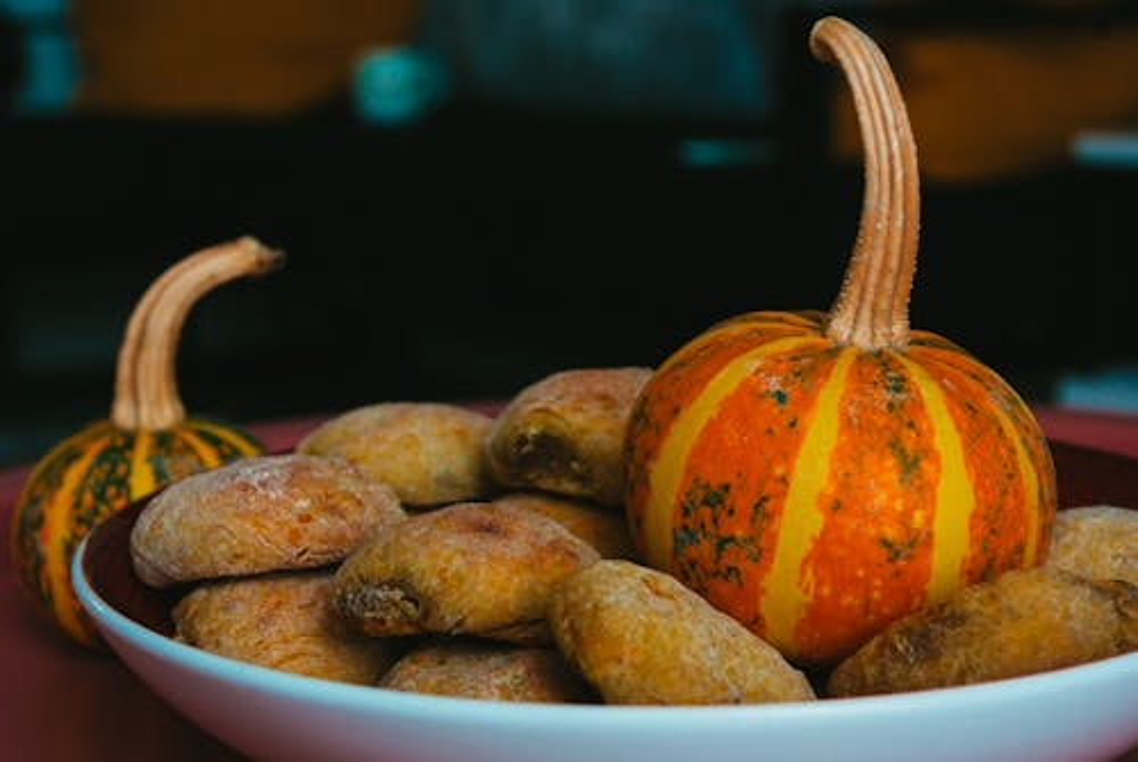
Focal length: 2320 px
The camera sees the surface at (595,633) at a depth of 0.42 m.
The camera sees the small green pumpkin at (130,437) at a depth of 0.62 m.
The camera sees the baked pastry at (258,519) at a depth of 0.48 m.
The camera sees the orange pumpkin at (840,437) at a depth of 0.48 m.
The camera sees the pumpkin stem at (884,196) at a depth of 0.49 m.
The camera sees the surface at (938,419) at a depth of 0.48 m.
